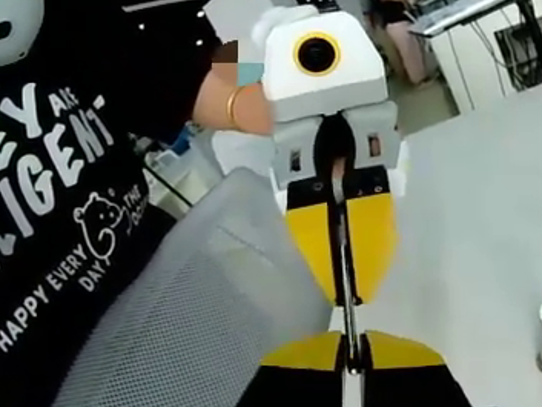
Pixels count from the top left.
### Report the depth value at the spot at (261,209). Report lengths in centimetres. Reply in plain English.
It's 38.5 centimetres away.

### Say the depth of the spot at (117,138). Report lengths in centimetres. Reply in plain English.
That's 33.6 centimetres.

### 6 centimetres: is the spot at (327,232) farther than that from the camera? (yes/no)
yes

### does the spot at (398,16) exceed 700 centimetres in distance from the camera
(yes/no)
no

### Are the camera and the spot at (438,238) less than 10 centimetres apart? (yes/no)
no

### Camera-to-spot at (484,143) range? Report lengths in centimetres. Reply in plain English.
It's 38.6 centimetres away.

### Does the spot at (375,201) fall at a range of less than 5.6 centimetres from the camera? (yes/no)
no

